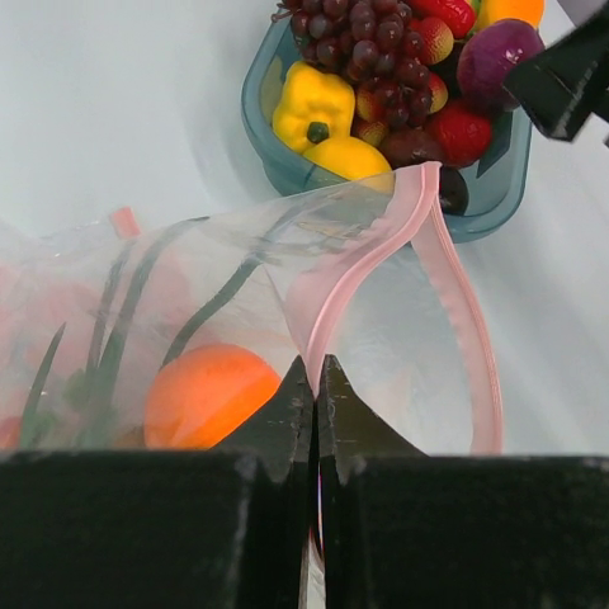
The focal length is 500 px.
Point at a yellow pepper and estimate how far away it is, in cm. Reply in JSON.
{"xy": [315, 108], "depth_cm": 42.0}
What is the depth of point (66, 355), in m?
0.34
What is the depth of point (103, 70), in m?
0.45
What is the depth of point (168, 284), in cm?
36.9
